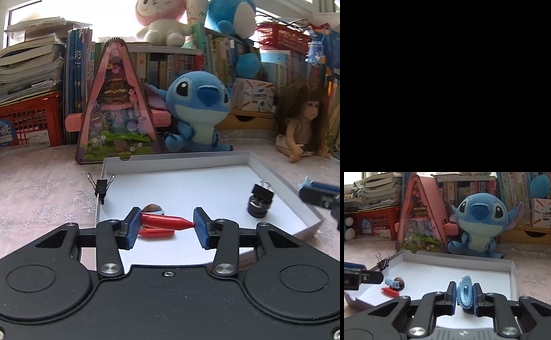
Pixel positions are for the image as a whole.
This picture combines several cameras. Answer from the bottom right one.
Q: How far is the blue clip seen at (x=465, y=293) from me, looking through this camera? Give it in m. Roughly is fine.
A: roughly 0.13 meters
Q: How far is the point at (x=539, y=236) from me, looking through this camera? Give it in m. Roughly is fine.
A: roughly 0.45 meters
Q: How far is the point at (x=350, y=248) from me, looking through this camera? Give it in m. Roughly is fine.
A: roughly 0.55 meters
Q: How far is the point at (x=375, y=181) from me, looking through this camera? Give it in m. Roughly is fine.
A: roughly 0.55 meters
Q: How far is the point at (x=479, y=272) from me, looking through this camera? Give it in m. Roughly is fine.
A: roughly 0.37 meters
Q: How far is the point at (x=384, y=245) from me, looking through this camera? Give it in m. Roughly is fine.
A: roughly 0.57 meters
